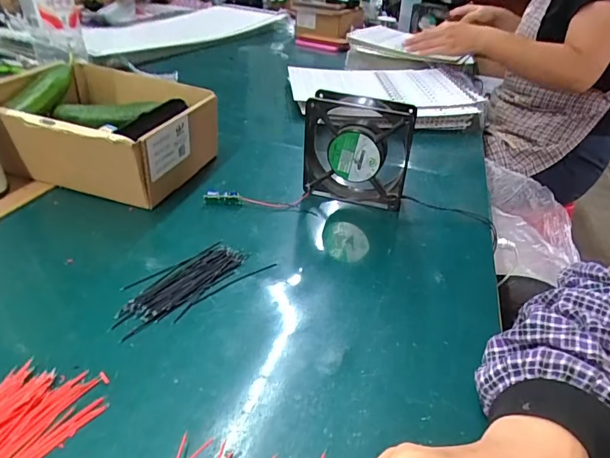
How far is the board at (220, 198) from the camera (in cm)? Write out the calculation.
Opposite edges: (203, 197), (241, 199)
Physical span ≈ 4.3 cm
Span in the image = √((241 - 203)² + (199 - 197)²) = 38 px
Focal length ≈ 440 px
Depth = focal length · physical span / span in the image = 440 · 4.3 / 38 = 49.8 cm
